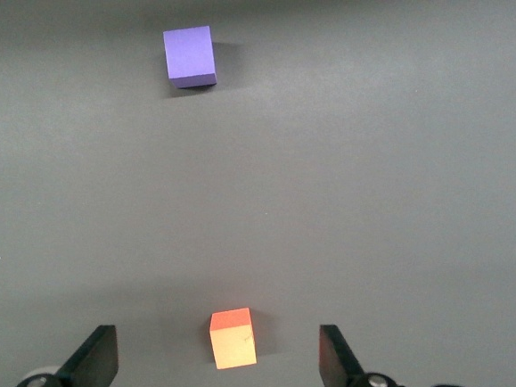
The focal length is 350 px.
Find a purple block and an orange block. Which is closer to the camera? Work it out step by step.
Purple block: pixel (189, 55), depth ≈ 45.2 cm
Orange block: pixel (233, 339), depth ≈ 50.6 cm
Compare the depths: 45.2 < 50.6
Closer: purple block
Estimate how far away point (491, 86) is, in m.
0.508
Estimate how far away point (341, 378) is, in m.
0.116
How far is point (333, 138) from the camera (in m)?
0.520
